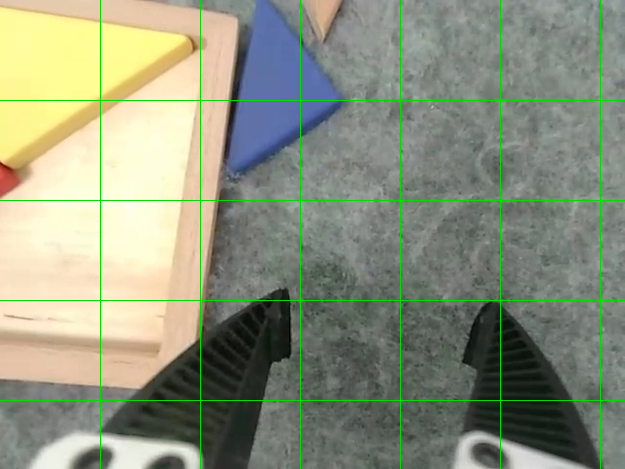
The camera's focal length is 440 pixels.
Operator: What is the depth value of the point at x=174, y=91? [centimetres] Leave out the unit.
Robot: 15
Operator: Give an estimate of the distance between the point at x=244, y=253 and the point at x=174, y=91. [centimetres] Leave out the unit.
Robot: 6
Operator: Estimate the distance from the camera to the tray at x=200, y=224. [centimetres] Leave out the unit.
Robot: 14
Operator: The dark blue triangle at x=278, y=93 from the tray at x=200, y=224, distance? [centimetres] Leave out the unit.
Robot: 5
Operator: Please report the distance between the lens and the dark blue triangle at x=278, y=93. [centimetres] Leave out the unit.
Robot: 15
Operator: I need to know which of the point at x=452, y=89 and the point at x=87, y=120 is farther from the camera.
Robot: point at x=452, y=89
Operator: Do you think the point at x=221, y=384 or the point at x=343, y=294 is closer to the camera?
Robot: point at x=221, y=384
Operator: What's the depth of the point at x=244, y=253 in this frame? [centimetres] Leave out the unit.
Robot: 15
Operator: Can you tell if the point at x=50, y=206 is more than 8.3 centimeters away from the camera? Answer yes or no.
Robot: Yes.
